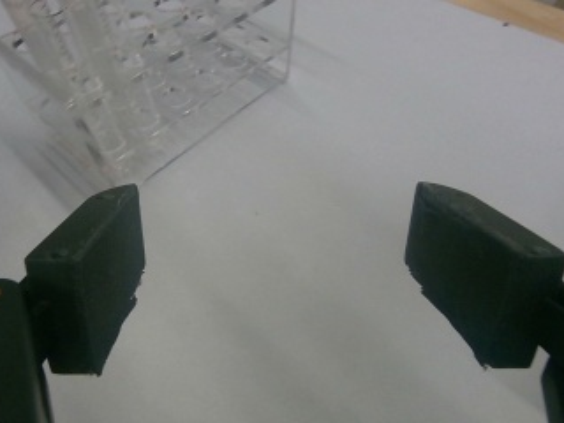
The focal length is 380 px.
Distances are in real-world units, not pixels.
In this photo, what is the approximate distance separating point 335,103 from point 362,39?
0.083 meters

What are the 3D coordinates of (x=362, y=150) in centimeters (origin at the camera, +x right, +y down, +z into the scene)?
(5.0, -3.8, 24.8)

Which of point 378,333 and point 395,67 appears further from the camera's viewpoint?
point 395,67

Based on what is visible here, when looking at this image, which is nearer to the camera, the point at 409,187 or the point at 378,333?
the point at 378,333

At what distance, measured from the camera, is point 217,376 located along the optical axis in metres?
0.167

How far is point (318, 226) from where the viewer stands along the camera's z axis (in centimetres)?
21.4

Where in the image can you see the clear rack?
(157, 80)

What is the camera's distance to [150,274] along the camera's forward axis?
191mm

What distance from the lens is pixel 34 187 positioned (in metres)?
0.216

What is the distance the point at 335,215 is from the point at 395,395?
0.093m

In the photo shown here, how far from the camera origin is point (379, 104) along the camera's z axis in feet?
0.896

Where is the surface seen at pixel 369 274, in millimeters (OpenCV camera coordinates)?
(44, 32, 200)

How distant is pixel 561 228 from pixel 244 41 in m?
0.223

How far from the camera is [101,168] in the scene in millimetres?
188

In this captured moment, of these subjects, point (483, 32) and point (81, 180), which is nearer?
point (81, 180)

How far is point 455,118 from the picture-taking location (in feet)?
0.883

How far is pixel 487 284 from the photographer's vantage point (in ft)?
0.260

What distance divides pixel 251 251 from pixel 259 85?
0.440 ft
